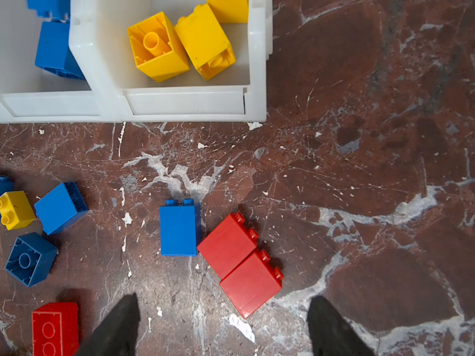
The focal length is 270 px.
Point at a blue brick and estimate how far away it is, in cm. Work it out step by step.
Pixel: (61, 206)
Opposite edges: (49, 192), (71, 223)
Size in the image = √((71 - 49)² + (223 - 192)²) = 38 px
True size ≈ 3.6 cm
Distance = focal length · true size / size in the image = 270 · 3.6 / 38 = 25.6 cm
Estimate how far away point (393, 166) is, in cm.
20.8
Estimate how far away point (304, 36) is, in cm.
22.8
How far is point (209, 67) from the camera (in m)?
0.22
